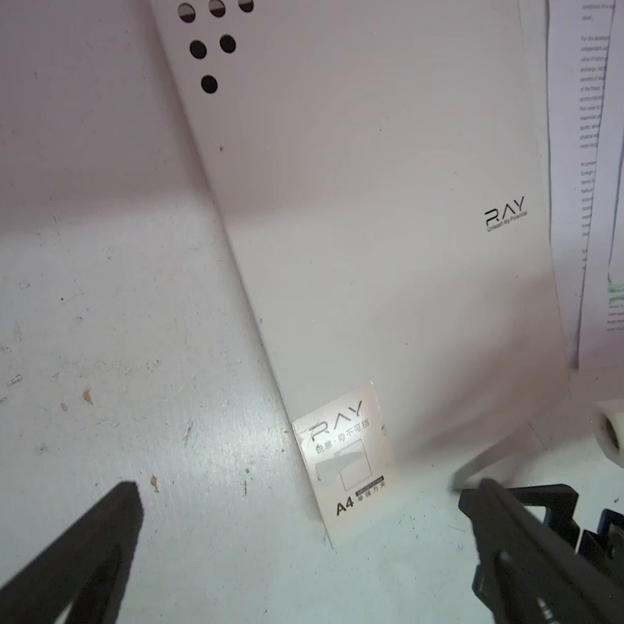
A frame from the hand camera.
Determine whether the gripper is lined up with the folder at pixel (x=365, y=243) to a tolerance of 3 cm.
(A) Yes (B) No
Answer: B
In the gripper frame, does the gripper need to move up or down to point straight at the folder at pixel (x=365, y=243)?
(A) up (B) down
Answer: A
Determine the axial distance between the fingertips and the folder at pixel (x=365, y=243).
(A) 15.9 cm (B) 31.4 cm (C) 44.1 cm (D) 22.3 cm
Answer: A
